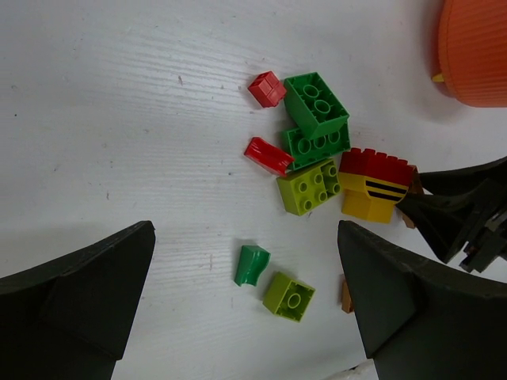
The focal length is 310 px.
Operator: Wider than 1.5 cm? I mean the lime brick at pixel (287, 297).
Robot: Yes.
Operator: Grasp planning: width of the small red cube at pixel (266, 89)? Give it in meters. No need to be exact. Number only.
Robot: 0.02
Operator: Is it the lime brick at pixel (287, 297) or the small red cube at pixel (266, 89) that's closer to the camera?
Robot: small red cube
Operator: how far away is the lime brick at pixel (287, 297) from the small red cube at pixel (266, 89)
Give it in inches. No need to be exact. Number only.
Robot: 7
